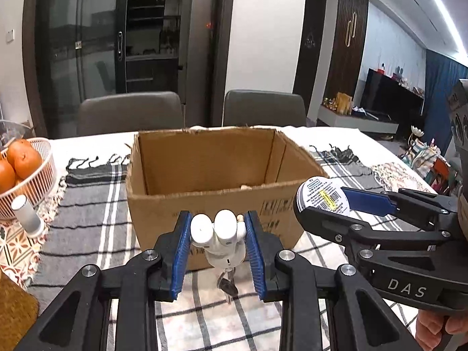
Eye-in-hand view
Any idea how wide the small white cylinder located at 202,232 is, in mm? Leave out the unit. Answer: 12
The cardboard box or the small white cylinder located at 202,232: which one is nearer the camera? Answer: small white cylinder
